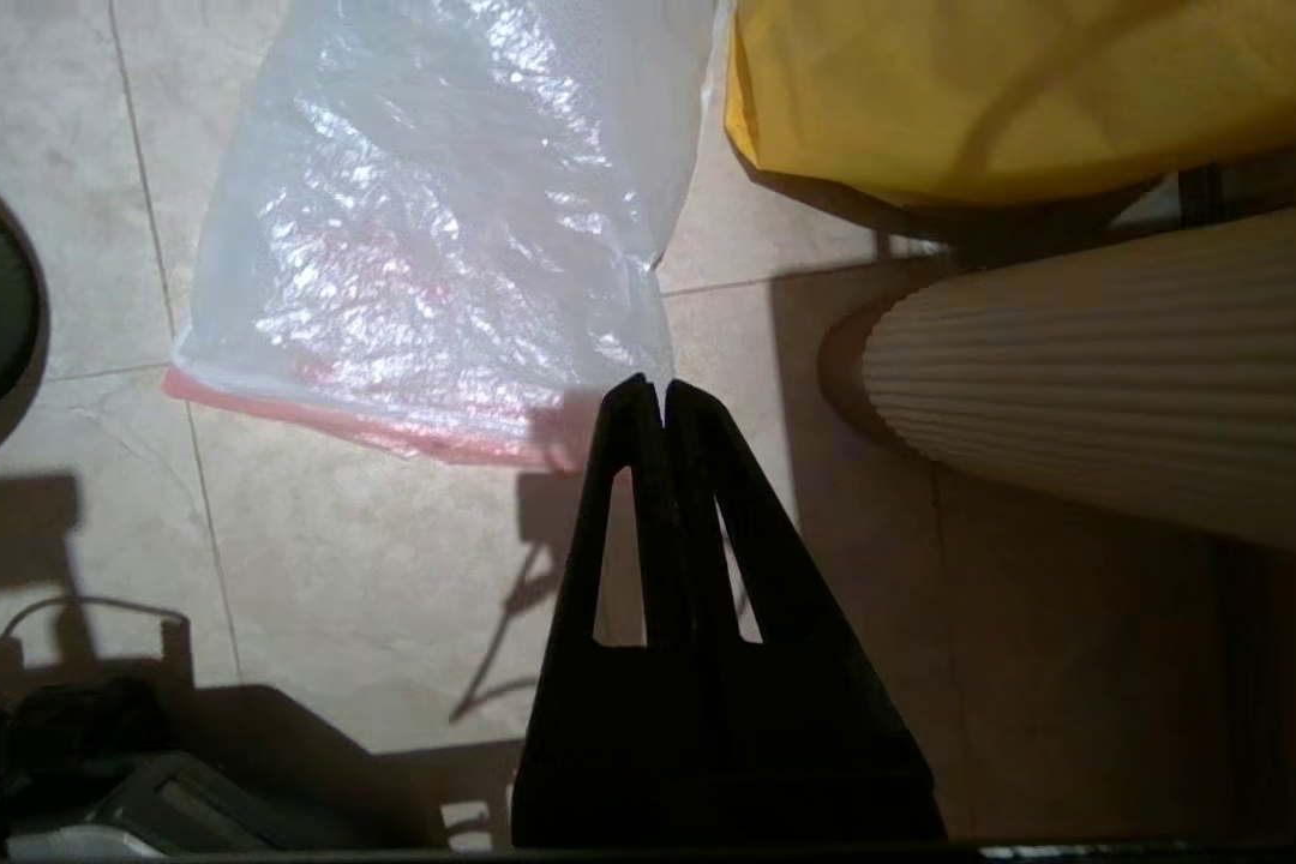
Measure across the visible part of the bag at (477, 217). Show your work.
Physical span: about 32.9 cm
Edge pixels: (216, 186), (666, 240)
Apparent span = sqrt((666 - 216)^2 + (240 - 186)^2) = 453 px
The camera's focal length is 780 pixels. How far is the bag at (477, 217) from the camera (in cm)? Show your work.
Depth = focal length * physical span / apparent span = 780 * 32.9 / 453 = 56.6 cm
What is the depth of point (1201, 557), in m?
0.70
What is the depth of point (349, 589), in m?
0.64
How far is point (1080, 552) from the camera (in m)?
0.69
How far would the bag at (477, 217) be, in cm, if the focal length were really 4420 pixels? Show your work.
Depth = focal length * physical span / apparent span = 4420 * 32.9 / 453 = 321.0 cm
